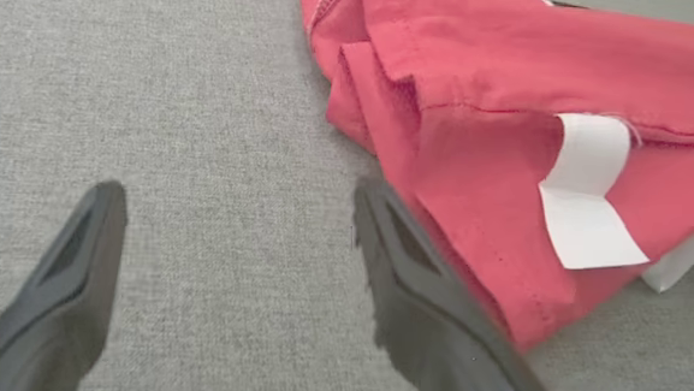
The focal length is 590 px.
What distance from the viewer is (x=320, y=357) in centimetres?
17.8

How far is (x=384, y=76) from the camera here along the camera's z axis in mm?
221

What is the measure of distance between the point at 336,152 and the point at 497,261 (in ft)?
0.24

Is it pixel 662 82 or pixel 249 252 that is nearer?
pixel 249 252

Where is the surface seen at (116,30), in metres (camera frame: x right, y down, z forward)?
(-0.100, -0.072, 0.240)

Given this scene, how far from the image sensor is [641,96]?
243mm

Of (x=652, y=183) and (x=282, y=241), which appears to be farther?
(x=652, y=183)

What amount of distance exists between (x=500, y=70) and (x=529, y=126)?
0.99 inches

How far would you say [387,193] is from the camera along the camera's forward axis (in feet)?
0.33

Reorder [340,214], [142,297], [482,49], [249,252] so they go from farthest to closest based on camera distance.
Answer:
[482,49], [340,214], [249,252], [142,297]

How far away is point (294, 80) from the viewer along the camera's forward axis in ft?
0.83

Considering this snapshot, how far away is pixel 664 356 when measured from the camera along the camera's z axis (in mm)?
225

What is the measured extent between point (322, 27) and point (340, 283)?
0.12 meters

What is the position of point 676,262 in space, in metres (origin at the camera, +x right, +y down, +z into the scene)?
(0.115, 0.023, 0.233)

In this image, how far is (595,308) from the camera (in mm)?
227

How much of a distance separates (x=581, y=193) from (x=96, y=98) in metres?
0.18

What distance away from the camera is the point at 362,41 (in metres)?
0.25

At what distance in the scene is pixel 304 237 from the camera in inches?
7.94

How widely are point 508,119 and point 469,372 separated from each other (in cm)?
14.4

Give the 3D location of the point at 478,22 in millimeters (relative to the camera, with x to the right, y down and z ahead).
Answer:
(52, -70, 246)

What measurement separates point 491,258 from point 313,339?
0.197 feet

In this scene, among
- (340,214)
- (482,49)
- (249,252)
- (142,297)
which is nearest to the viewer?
(142,297)
